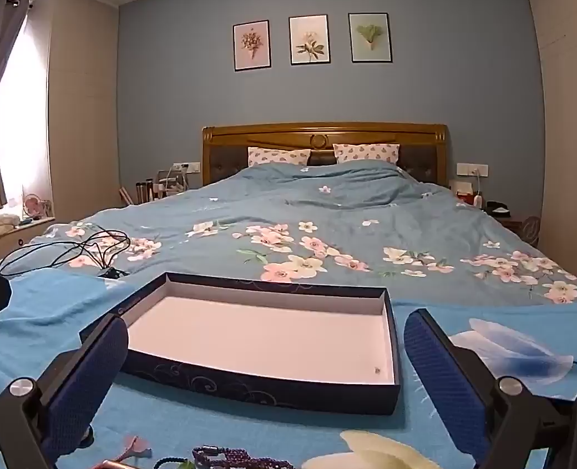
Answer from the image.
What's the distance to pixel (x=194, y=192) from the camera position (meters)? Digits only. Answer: 1.83
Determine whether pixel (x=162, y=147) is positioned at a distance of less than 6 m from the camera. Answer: yes
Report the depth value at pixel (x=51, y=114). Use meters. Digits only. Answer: 2.01
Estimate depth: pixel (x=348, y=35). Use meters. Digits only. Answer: 2.15
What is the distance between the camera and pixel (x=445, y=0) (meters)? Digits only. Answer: 1.90
